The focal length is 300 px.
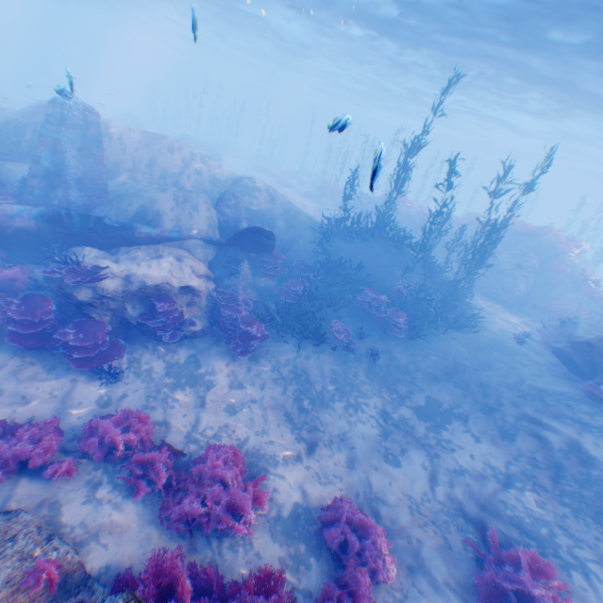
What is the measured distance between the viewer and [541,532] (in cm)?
627

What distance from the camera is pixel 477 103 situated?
100 ft

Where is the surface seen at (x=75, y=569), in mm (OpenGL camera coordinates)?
(-3182, -3784, -4281)

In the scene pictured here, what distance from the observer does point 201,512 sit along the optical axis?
5.41 m

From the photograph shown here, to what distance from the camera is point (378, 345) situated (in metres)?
11.4

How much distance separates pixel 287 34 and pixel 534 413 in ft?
115

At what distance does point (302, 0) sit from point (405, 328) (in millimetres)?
22672

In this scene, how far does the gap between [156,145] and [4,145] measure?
6.55m

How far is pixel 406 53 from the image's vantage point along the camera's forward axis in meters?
23.2

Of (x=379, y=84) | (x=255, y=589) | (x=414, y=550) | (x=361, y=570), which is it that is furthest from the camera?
(x=379, y=84)

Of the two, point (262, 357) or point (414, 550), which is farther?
point (262, 357)

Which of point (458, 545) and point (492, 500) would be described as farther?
point (492, 500)

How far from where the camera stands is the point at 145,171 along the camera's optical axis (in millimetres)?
14523

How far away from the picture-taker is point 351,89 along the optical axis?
1745 inches

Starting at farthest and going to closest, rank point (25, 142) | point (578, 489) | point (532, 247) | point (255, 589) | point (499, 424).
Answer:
point (532, 247) > point (25, 142) > point (499, 424) > point (578, 489) > point (255, 589)

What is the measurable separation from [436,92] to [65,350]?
127ft

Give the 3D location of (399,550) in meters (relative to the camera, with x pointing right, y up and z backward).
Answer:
(1.94, -4.91, -5.95)

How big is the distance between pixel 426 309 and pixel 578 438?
6.32 meters

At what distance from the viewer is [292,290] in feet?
40.0

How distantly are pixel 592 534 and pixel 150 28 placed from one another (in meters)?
70.9

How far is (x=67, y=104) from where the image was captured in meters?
12.6

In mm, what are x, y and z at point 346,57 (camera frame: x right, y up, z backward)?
(4421, 23710, -29225)

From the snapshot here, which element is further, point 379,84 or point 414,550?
point 379,84
